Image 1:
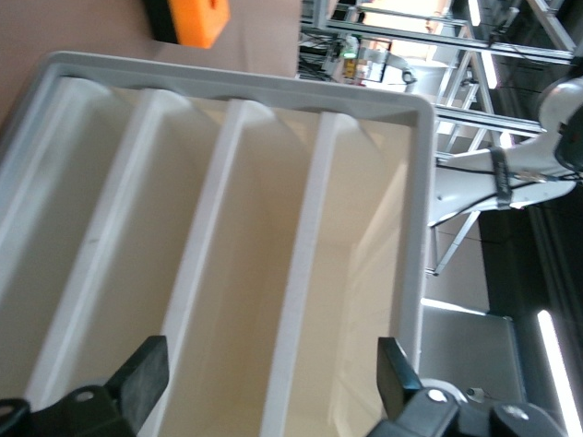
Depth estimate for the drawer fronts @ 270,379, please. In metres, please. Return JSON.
{"answer_m": 0.195}
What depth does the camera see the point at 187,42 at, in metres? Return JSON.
{"answer_m": 0.397}
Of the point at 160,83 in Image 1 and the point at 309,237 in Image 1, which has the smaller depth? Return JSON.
{"answer": "point at 309,237 in Image 1"}
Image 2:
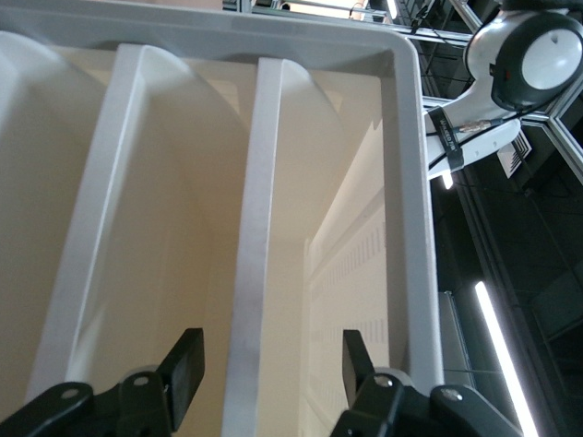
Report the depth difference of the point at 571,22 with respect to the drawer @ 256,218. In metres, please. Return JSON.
{"answer_m": 0.246}
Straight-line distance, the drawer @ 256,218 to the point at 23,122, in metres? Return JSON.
{"answer_m": 0.138}
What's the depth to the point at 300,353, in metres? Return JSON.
{"answer_m": 0.423}
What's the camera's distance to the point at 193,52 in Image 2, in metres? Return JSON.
{"answer_m": 0.181}
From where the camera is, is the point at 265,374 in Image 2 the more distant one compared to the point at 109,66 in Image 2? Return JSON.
{"answer": true}
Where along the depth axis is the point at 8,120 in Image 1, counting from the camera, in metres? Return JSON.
{"answer_m": 0.250}
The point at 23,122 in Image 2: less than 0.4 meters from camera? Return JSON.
{"answer": true}
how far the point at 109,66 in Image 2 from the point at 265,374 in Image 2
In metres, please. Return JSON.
{"answer_m": 0.352}
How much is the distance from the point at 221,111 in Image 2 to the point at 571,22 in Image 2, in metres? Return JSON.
{"answer_m": 0.424}
